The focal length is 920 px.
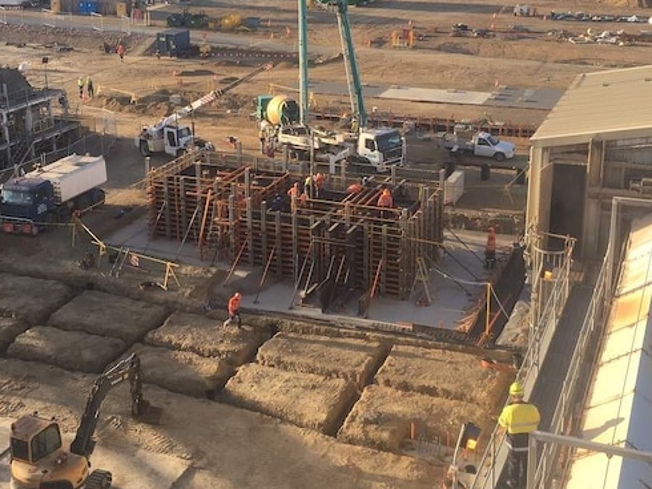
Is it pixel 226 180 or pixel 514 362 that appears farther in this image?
pixel 226 180

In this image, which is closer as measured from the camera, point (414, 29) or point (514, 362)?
point (514, 362)

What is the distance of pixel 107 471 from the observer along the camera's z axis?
58.1ft

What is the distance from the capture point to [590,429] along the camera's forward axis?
11.1 meters

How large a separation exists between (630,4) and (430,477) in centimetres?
7066

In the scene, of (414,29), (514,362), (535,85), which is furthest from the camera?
(414,29)

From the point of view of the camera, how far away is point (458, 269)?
26701 millimetres

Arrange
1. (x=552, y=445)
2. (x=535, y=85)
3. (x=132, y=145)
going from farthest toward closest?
(x=535, y=85)
(x=132, y=145)
(x=552, y=445)

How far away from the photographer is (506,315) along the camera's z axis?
24.1 metres

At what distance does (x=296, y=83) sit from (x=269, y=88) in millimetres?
2142

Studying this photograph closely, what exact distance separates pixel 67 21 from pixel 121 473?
202 ft

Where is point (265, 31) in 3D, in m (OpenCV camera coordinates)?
(-4.61, -16.26, 68.99)

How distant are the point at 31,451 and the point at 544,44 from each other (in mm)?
52925

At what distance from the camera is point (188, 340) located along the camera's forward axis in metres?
22.6

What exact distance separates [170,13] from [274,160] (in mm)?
47006

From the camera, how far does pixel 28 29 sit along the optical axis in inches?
2674

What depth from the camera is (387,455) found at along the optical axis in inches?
719

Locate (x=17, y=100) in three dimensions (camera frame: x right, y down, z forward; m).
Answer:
(-12.25, -5.73, 35.97)

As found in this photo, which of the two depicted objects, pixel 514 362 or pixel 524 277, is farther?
pixel 524 277

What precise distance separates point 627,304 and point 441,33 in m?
55.6

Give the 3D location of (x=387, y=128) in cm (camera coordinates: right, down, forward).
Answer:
(236, -444, 3489)

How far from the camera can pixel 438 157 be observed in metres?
35.9

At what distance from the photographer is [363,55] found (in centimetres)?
5925
